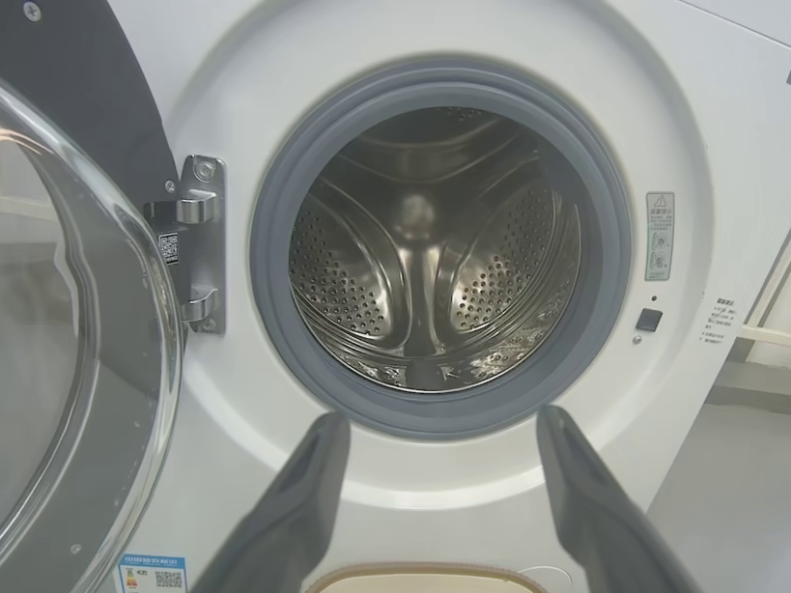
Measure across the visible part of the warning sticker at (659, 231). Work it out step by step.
True size: about 7.9 cm
Edges: (659, 280), (660, 192)
Size in the image = sqrt((660 - 659)^2 + (280 - 192)^2) = 88 px
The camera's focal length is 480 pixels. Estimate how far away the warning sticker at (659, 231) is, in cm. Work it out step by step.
Depth = focal length * true size / size in the image = 480 * 7.9 / 88 = 43.1 cm
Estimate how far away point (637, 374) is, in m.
0.478
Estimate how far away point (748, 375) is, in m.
1.441
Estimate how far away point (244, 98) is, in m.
0.321
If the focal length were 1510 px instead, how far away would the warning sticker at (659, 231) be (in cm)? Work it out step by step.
Depth = focal length * true size / size in the image = 1510 * 7.9 / 88 = 135.6 cm
